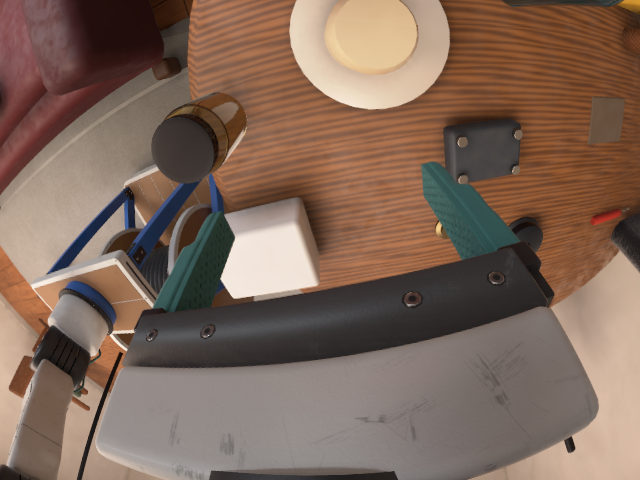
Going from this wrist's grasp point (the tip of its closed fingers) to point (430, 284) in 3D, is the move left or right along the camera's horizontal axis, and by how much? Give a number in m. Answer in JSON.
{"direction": "right", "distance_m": 0.024}

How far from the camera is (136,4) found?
1.560ft

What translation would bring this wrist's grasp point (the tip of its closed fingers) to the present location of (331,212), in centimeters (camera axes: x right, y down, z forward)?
(1.8, -2.4, 30.6)

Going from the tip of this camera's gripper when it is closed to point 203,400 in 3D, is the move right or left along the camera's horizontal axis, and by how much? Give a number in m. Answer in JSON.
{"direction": "left", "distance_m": 0.025}

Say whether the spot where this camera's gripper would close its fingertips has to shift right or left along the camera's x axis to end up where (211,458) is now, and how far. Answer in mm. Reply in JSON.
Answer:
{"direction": "left", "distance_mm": 21}

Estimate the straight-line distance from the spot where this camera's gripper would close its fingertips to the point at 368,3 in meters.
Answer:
0.20

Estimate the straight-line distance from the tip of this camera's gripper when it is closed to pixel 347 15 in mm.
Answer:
184

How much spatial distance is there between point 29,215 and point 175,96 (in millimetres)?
1635

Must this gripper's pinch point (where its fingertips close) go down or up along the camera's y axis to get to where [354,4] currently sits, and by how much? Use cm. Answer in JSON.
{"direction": "up", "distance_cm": 18.6}

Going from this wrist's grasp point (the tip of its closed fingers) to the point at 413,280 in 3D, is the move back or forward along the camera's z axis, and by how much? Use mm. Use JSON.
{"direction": "back", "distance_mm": 89}

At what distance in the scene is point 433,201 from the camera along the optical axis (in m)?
0.13

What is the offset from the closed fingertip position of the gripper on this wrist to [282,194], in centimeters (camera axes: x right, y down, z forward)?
(-6.0, -5.0, 28.5)

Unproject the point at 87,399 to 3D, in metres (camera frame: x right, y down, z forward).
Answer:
(-3.794, 2.603, 2.985)

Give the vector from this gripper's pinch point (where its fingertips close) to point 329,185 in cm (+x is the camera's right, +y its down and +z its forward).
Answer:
(1.4, -6.3, 27.7)

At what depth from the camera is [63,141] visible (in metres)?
1.04

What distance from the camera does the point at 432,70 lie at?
12.17 inches

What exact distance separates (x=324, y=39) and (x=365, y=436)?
375 millimetres

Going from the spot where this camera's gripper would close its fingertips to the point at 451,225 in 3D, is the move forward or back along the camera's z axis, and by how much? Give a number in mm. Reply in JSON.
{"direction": "back", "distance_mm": 43}

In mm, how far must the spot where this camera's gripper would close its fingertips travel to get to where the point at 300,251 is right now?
262

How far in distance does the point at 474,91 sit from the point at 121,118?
140.7 centimetres
